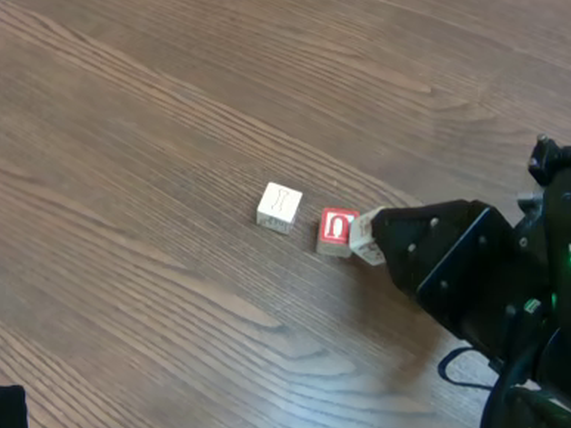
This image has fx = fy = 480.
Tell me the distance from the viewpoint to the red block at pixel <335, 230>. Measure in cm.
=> 38.8 centimetres from the camera.
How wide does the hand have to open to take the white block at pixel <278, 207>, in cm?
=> Best guess: 3.2 centimetres.
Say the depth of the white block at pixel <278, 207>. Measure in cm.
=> 39.8 centimetres or so.
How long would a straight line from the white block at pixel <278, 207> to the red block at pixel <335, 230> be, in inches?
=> I get 2.0 inches.
